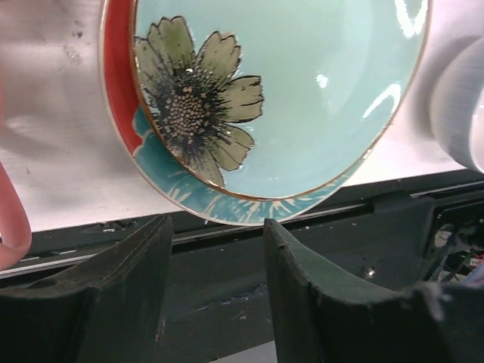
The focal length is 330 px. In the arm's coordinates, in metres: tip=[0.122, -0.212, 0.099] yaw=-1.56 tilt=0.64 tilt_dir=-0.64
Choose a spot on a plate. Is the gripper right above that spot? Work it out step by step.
Plate: pixel (273, 77)
Where the gripper would land: (179, 177)
Gap right in the picture ~ 0.068 m
Gap up in the picture ~ 0.056 m
Picture right, in the arm's axes = (cos(yaw), sin(yaw)) = (cos(-1.56), sin(-1.56)) = (0.011, -1.000)
Picture up, in the arm's axes = (-sin(yaw), cos(yaw)) = (1.000, 0.011)
Move = gap right * picture right + gap up * picture up = 0.068 * (0.011, -1.000) + 0.056 * (1.000, 0.011) = (0.057, -0.067) m
New position = tip + move = (0.122, -0.212) + (0.057, -0.067) = (0.179, -0.279) m
Distance to move = sqrt(0.057**2 + (-0.067)**2) = 0.088 m
Lined up (within 0.02 m)? 0.088 >= 0.02, so no
